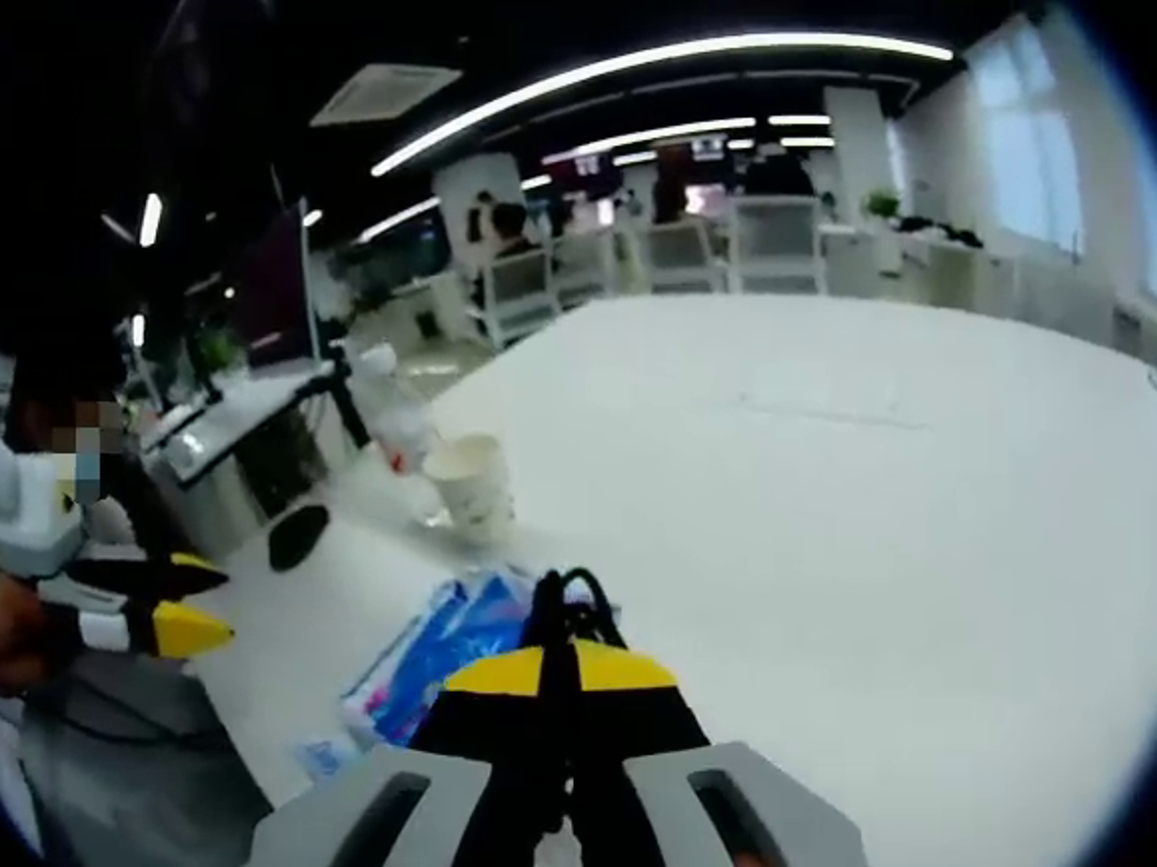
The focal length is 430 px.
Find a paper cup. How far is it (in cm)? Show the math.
Location: (466, 468)
Edges: (460, 439), (477, 543)
Size in pixels = sqrt((477 - 460)**2 + (543 - 439)**2) = 105 px
Physical size ~ 9.2 cm
Distance = focal length * physical size / size in pixels = 430 * 9.2 / 105 = 37.7 cm
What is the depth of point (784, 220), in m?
1.455
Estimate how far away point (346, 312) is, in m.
4.125
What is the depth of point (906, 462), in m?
0.304
